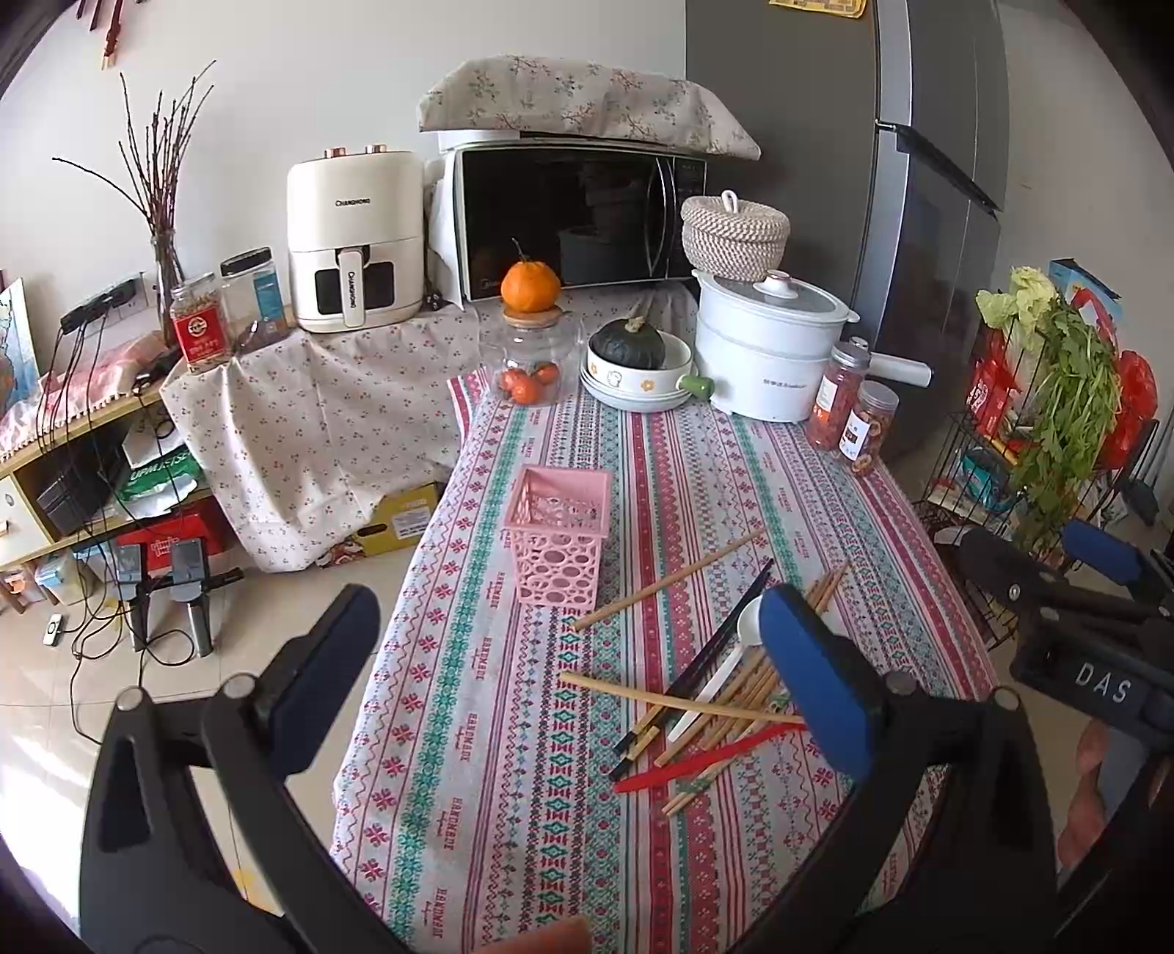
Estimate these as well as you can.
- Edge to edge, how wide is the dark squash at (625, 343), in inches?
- 4.0 inches.
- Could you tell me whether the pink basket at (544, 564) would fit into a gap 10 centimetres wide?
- Yes.
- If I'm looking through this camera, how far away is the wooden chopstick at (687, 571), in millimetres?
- 406 millimetres.
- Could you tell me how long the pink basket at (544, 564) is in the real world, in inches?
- 4.7 inches.
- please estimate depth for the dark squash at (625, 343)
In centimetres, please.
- 59.0 centimetres.
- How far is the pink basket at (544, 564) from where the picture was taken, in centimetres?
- 34.5 centimetres.
